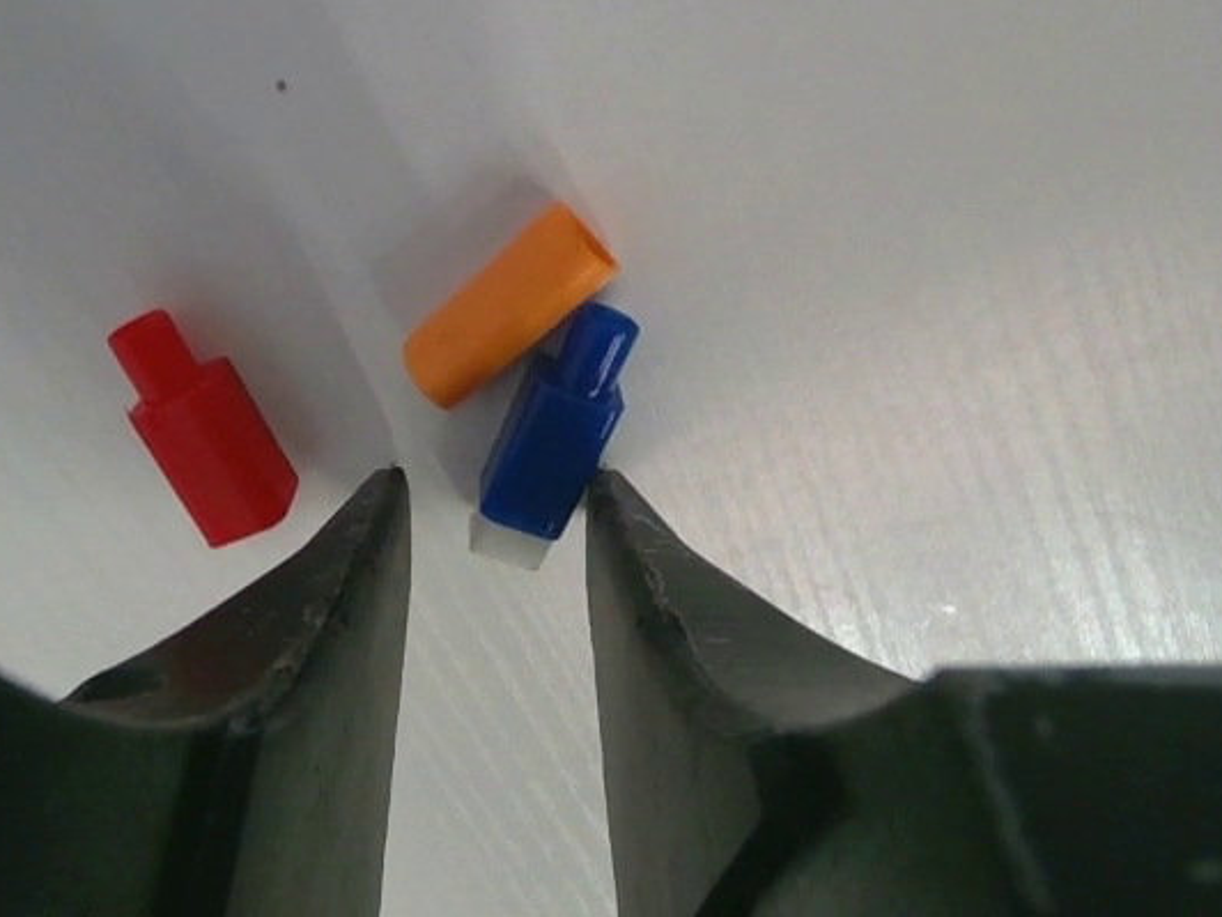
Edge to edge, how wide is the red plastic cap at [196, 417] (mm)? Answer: 15 mm
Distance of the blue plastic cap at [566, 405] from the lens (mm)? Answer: 134 mm
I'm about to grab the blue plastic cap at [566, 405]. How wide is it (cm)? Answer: 1.4 cm
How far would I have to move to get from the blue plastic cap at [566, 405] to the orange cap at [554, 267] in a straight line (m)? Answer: 0.019 m
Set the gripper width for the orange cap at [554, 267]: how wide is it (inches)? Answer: 0.5 in
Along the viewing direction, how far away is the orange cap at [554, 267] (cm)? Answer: 12.8 cm
